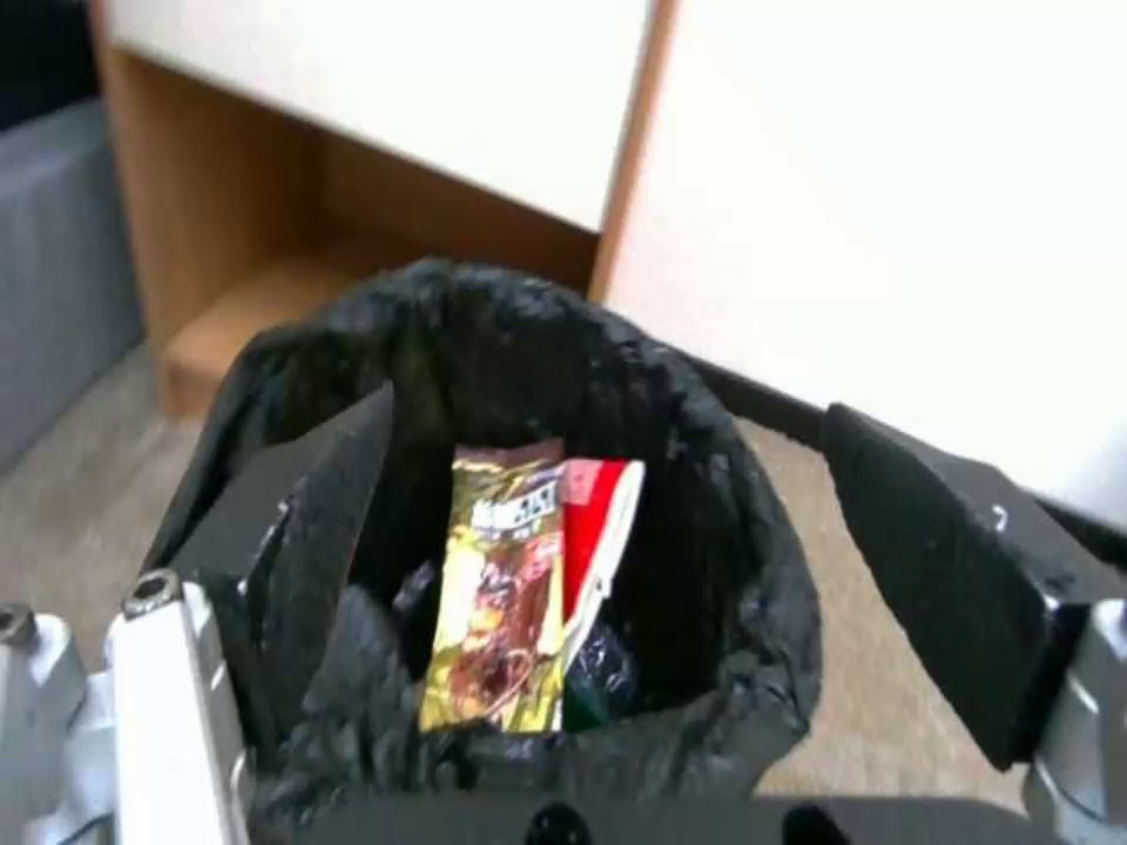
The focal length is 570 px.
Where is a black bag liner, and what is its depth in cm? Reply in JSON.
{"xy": [753, 518], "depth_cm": 27.6}
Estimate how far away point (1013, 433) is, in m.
0.781
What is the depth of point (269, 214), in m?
0.632
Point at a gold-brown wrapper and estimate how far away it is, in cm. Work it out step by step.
Position in the image: (499, 599)
Opposite edges: (442, 583), (561, 586)
Size in the image = sqrt((561 - 442)^2 + (586 - 583)^2) = 119 px
True size ≈ 7.1 cm
Distance from the camera = focal length * true size / size in the image = 570 * 7.1 / 119 = 34.0 cm
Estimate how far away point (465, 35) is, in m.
0.360
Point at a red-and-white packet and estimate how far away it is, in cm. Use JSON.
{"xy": [601, 518], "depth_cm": 34.9}
